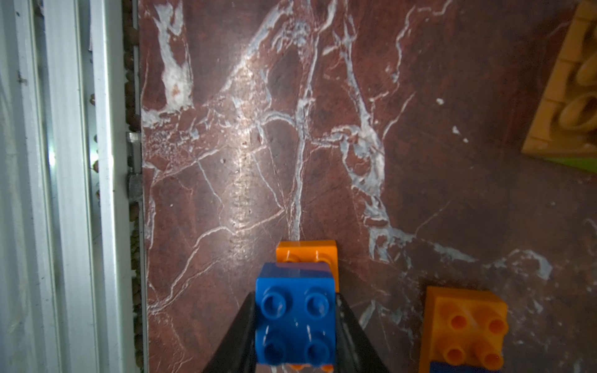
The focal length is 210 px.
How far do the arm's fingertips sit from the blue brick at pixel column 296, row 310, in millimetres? I'd put it at 13 millimetres.
